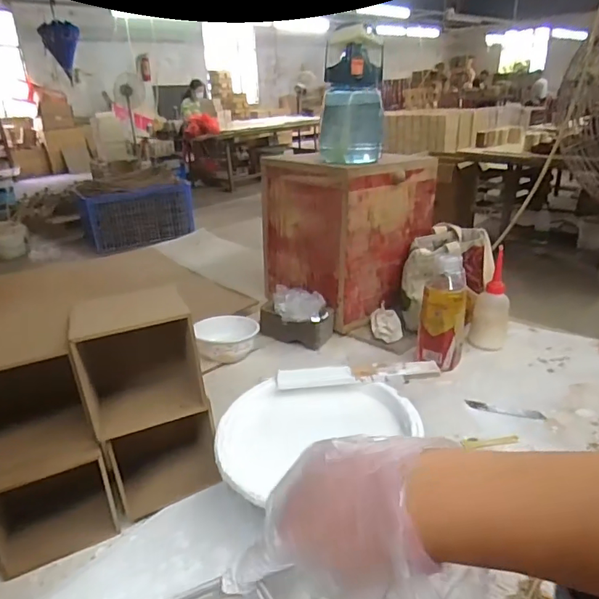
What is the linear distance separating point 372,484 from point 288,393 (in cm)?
33.7

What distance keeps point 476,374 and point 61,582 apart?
62.9 cm

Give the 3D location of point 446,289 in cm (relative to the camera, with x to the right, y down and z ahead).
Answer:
(23.3, -1.6, 75.4)

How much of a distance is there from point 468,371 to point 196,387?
0.484 meters

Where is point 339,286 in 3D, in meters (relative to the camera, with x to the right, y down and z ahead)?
(0.073, -0.024, 0.874)

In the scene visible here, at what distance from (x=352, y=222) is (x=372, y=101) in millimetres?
212

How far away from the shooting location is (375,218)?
2.842ft

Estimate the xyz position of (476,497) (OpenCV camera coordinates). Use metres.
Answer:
(0.091, 0.102, 0.245)

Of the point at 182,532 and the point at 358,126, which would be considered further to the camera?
the point at 358,126

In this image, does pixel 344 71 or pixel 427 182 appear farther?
pixel 427 182

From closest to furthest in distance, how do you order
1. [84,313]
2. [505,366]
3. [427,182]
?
1. [84,313]
2. [505,366]
3. [427,182]

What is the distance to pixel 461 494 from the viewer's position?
0.247 m

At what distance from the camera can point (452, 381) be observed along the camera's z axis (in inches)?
30.14

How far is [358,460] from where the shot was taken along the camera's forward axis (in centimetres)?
27.0

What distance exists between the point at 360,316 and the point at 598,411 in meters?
0.412

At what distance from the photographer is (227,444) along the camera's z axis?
512 mm

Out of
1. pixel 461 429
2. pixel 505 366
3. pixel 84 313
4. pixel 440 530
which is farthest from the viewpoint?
pixel 505 366

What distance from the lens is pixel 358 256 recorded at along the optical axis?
0.863 m

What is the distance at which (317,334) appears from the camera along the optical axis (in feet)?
2.794

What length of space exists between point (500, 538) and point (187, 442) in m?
0.459

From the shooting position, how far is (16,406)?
1.703 ft

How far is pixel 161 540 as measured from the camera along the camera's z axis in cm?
49.3
